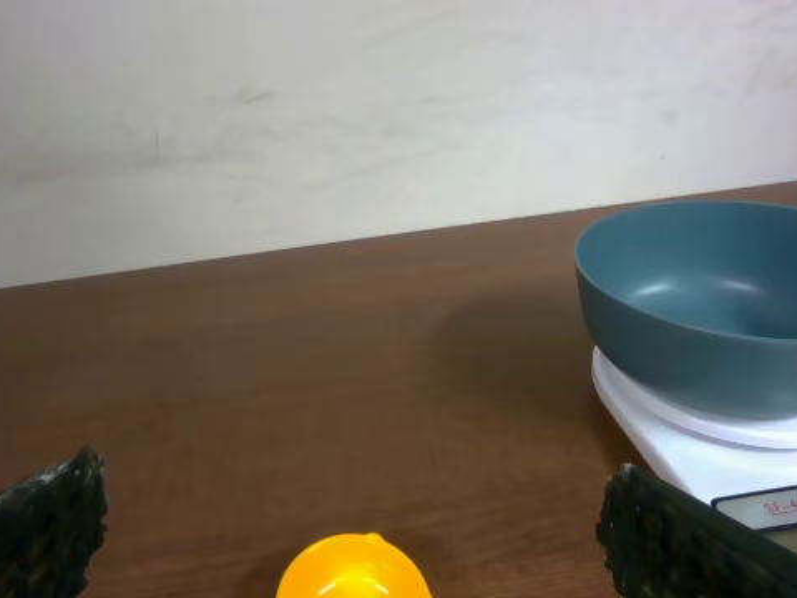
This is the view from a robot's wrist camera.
<question>How much left-right adjustment before the fingers are lined up with the scale at [791, 474]?
[A] left by 21 cm
[B] right by 21 cm</question>
<answer>B</answer>
<question>Report the distance the bowl at [736, 291] lies ahead of the fingertips along the gripper's heading.
[A] 37 cm
[B] 26 cm</question>
<answer>B</answer>
<question>How do I reposition the tool tip sideways and up or down so it's aimed at the yellow scoop at [349, 565]?
[A] left by 1 cm / up by 14 cm
[B] left by 1 cm / down by 14 cm</question>
<answer>B</answer>
<question>How much farther forward along the gripper's pointing direction is the scale at [791, 474] than the fingertips?
[A] 20 cm
[B] 13 cm</question>
<answer>B</answer>
<question>How far forward must the end effector still travel before its fingertips come level with the yellow scoop at [349, 565]?
[A] 6 cm
[B] 2 cm
[C] 9 cm
[D] 4 cm</question>
<answer>C</answer>
<question>Estimate how far the bowl at [736, 291] sits to the left or right of the gripper tips.
[A] left by 25 cm
[B] right by 25 cm</question>
<answer>B</answer>
